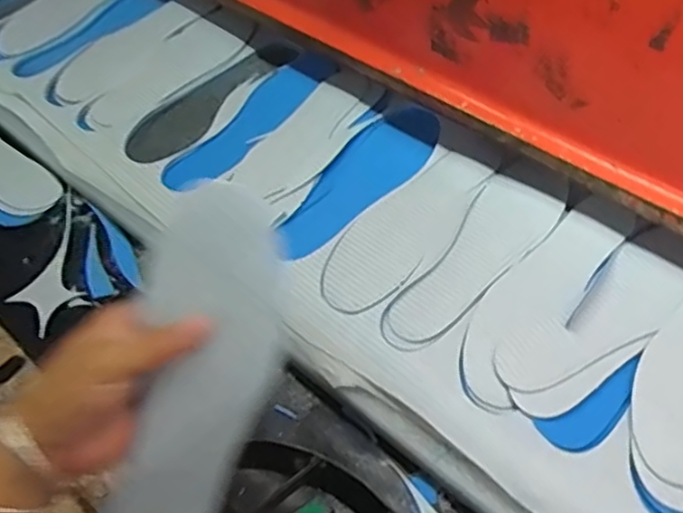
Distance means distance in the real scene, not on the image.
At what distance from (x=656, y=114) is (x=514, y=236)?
0.602 ft

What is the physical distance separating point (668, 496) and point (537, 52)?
38.7 cm

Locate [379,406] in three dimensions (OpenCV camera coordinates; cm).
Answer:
(3.6, 12.8, 56.5)

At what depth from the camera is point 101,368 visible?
0.391m

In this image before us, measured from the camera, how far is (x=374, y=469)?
0.568 metres

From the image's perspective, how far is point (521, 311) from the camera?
576 mm

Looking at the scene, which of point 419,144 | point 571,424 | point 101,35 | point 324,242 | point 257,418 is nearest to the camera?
point 571,424

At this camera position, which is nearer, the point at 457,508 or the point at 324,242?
the point at 457,508

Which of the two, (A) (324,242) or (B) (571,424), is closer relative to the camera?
(B) (571,424)

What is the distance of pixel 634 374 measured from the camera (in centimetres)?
52.2

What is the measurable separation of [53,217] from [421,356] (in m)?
0.461

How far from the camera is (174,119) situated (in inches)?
32.18

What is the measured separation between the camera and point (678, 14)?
0.426 metres

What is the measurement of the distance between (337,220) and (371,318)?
0.455ft

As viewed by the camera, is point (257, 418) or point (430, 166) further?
point (430, 166)

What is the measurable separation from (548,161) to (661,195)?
0.378ft

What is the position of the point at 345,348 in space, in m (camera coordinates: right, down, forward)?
(0.007, 0.082, 0.591)

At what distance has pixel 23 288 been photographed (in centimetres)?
71.9

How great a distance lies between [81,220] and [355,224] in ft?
1.025

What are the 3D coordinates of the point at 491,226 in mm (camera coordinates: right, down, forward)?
(154, -30, 640)

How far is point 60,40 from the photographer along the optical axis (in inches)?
36.52

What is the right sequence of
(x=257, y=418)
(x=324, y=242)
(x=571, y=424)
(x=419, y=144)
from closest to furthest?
(x=571, y=424), (x=257, y=418), (x=324, y=242), (x=419, y=144)

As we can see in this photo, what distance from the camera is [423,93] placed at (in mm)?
676
